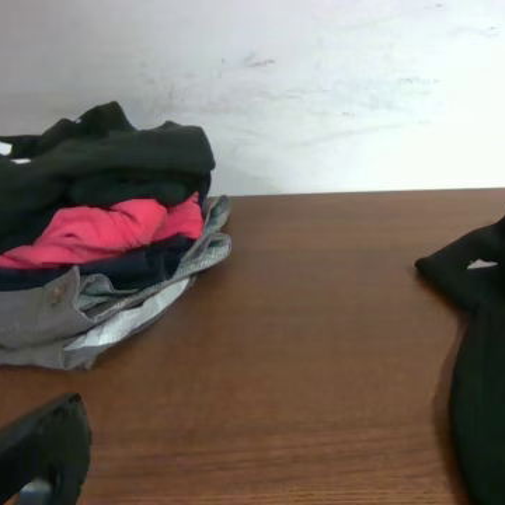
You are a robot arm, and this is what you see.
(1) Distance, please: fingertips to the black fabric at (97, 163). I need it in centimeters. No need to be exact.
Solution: 34 centimeters
